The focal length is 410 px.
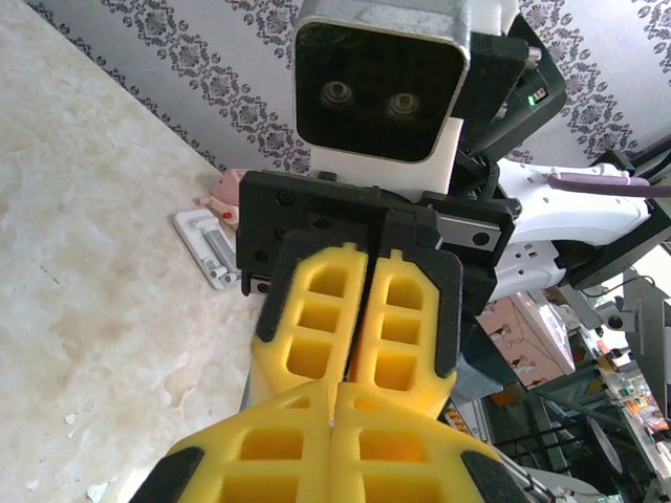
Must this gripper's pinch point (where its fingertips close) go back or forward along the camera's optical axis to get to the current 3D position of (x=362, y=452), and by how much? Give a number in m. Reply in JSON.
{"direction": "back", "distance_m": 0.023}

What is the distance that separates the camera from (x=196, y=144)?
696 millimetres

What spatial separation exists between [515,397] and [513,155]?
282.1 centimetres

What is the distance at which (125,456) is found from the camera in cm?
32.6

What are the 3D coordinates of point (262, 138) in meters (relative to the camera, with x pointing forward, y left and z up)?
(0.684, 0.109, 0.193)

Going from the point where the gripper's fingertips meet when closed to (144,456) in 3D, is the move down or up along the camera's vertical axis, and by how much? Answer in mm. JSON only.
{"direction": "down", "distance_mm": 132}

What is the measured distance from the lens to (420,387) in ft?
0.34

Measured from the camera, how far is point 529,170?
32.0 cm

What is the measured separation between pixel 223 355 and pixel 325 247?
367 mm

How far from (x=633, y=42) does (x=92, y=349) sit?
763 millimetres

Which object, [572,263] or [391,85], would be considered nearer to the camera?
[391,85]

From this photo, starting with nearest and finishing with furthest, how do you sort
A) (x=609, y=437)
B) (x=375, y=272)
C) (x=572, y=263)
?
(x=375, y=272) → (x=572, y=263) → (x=609, y=437)

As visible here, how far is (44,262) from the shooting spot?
14.20 inches

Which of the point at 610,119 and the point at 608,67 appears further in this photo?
the point at 610,119

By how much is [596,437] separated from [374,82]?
2.89 m

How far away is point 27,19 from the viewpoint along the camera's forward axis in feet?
1.66

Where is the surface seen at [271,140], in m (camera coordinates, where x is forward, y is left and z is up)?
(0.686, 0.096, 0.190)

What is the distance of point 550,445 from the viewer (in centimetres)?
262.1

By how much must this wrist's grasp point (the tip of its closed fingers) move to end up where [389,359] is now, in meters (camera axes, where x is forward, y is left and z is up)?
(0.016, -0.015, 0.006)

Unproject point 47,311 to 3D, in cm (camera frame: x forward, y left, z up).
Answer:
(34.1, 23.5, -4.7)

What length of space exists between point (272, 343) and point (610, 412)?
3.35 m

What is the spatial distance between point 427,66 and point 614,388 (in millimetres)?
3297

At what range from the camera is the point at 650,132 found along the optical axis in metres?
0.64

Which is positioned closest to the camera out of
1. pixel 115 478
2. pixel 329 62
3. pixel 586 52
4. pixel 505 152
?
pixel 329 62

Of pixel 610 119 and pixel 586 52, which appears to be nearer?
pixel 586 52

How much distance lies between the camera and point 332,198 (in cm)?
13.9

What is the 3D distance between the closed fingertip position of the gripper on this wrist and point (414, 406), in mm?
22
